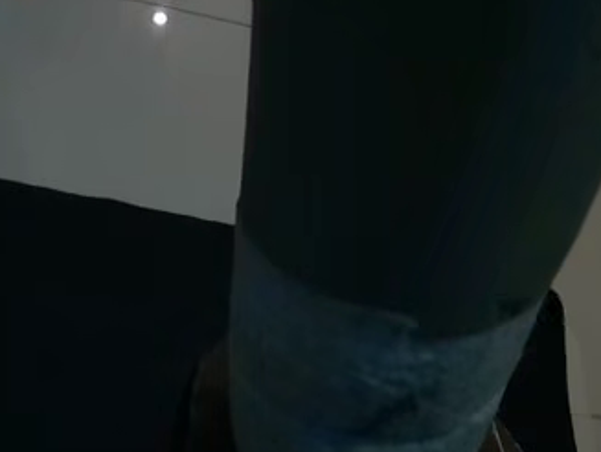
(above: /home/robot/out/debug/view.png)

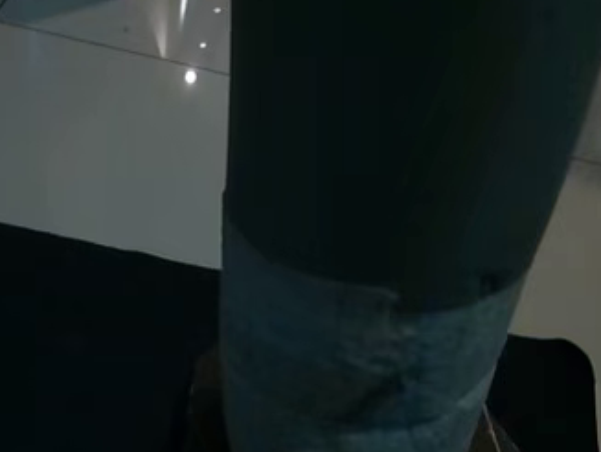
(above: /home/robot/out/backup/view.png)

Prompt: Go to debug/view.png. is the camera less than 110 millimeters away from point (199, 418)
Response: Yes.

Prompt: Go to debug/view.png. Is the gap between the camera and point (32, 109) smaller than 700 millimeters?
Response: No.

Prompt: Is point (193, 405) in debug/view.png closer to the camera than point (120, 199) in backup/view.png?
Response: Yes.

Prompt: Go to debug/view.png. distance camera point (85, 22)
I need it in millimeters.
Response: ~965 millimeters.

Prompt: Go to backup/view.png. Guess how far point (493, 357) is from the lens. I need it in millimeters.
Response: ~58 millimeters.

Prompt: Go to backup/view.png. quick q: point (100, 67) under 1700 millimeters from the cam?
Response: Yes.

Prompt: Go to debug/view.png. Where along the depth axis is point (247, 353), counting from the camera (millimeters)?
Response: ~62 millimeters.

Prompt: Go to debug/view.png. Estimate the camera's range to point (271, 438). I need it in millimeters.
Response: ~62 millimeters.

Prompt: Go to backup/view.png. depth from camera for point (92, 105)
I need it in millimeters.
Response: ~963 millimeters.

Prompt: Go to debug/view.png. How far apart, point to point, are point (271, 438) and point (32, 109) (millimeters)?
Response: ~883 millimeters.

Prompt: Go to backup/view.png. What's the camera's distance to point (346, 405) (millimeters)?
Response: ~63 millimeters.

